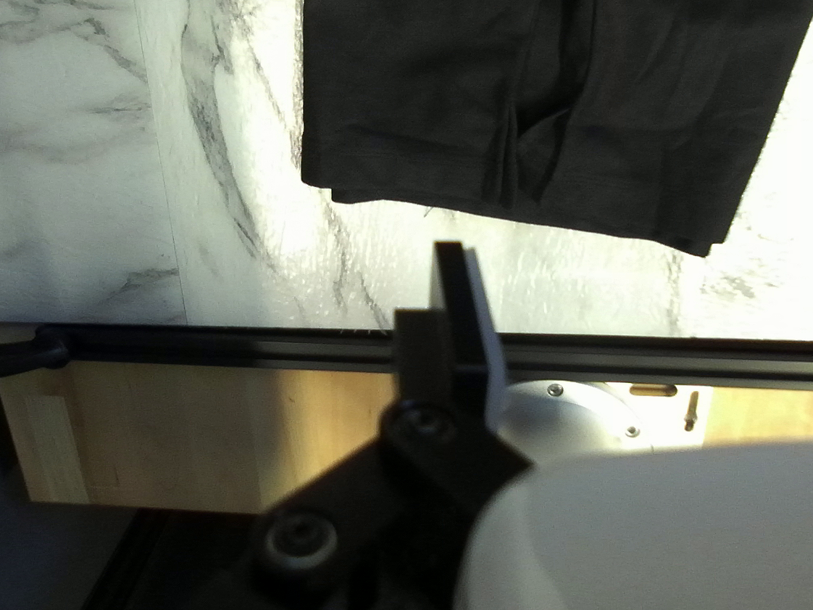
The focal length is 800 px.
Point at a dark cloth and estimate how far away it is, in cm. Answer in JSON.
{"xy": [558, 9], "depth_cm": 38.6}
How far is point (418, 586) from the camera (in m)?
0.112
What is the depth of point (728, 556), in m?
0.071
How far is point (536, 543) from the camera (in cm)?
7.4
